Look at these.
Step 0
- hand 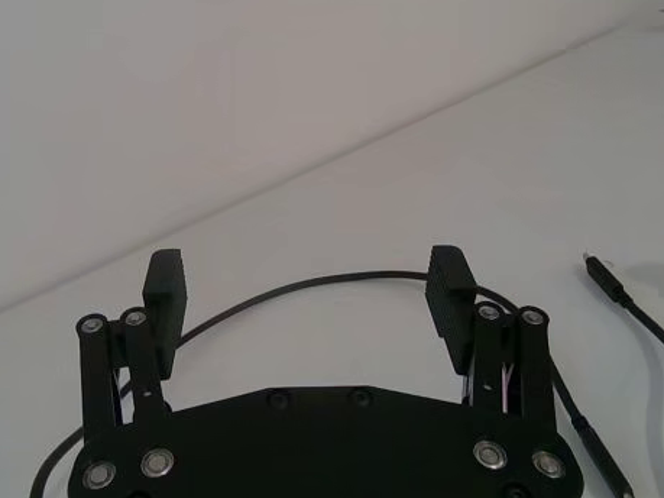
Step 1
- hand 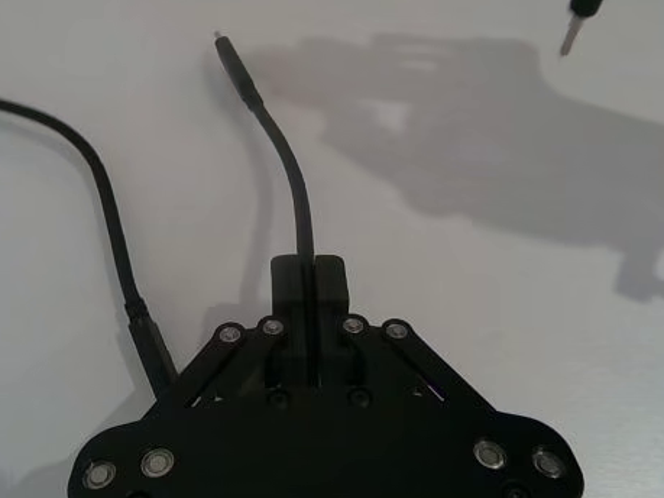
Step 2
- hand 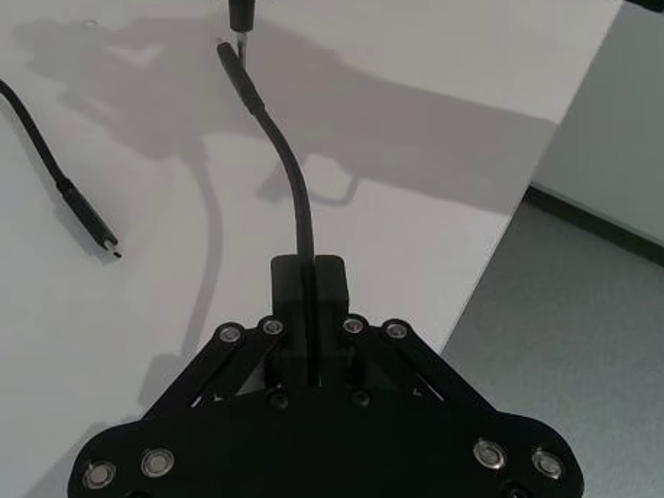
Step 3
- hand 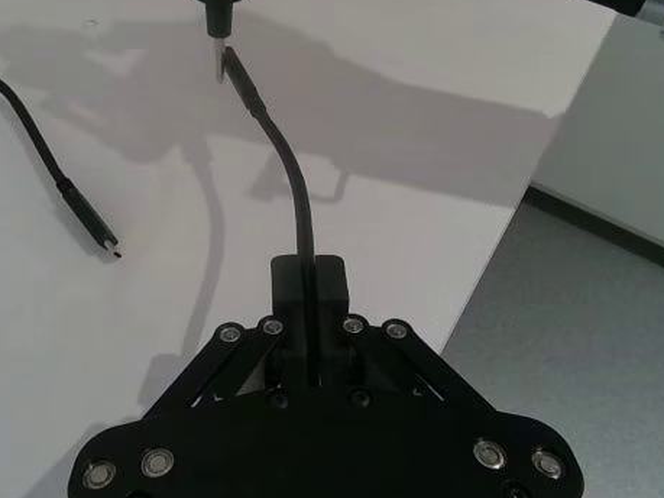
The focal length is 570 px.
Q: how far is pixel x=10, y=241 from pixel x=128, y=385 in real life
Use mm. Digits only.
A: 81
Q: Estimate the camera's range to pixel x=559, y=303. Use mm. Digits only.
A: 1035
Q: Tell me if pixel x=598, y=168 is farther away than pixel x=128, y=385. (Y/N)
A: Y
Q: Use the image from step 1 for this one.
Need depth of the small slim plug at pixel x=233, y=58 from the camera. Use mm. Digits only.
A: 243
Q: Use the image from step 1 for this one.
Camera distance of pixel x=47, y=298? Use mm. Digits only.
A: 186
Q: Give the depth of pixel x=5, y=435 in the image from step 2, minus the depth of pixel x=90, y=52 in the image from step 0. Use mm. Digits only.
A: -181
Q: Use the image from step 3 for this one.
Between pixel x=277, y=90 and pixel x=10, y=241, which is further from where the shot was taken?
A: pixel x=277, y=90
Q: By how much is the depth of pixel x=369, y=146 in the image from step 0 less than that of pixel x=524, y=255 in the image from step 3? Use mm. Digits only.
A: 535
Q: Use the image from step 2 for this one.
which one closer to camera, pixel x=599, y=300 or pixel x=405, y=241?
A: pixel x=405, y=241
